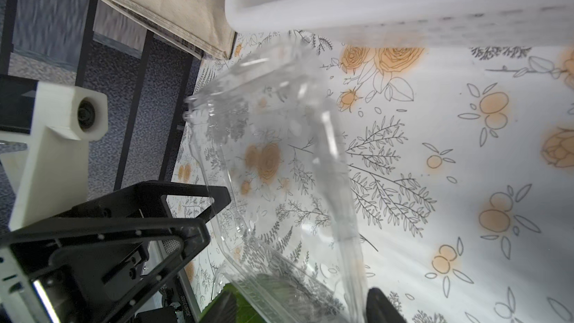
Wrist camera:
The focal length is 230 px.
The arm brings its fingertips to the white basket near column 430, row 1 by translating the gripper 3.3 centimetres to the right, 9.7 centimetres up and 0.8 centimetres forward.
The fingertips would draw level with the container near column 305, row 264 after a forward move of 9.5 centimetres.
Seen from the wrist camera, the container near column 305, row 264 is offset from the fingertips by 0.6 centimetres to the right.
